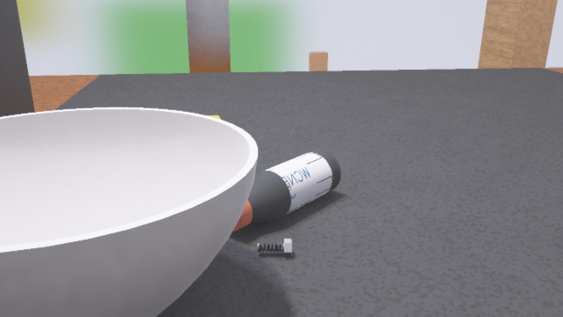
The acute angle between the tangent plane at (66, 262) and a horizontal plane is 82 deg.
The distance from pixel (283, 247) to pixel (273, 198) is 5 cm.
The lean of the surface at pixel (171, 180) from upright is 33 deg.
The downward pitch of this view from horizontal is 19 deg.
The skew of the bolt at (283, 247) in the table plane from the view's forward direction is 90 deg.
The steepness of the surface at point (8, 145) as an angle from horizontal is 71 deg.
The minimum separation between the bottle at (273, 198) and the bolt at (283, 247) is 2 cm.
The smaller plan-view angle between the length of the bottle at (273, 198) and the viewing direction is 40 deg.
